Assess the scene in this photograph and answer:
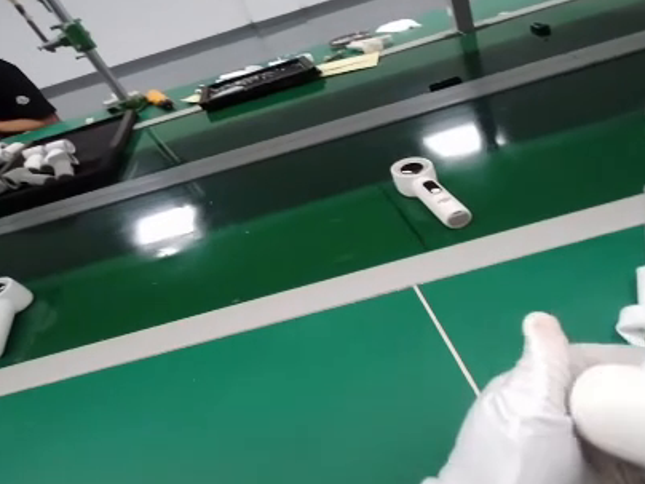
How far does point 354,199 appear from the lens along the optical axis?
578 mm

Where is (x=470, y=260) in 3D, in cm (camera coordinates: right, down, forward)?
(12.2, 1.7, 42.3)

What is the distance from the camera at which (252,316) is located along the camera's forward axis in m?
0.421

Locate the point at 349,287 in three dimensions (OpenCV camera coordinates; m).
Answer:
(0.022, 0.048, 0.428)

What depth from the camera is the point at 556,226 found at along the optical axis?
423 mm

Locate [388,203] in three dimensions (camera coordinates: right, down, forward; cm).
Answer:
(7.4, -6.1, 57.3)

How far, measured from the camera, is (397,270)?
0.429 metres

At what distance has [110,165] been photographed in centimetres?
90.8

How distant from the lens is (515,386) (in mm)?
215

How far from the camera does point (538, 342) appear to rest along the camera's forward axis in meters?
0.229

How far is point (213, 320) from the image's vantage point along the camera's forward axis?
42.6cm

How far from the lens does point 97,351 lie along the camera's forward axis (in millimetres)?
430
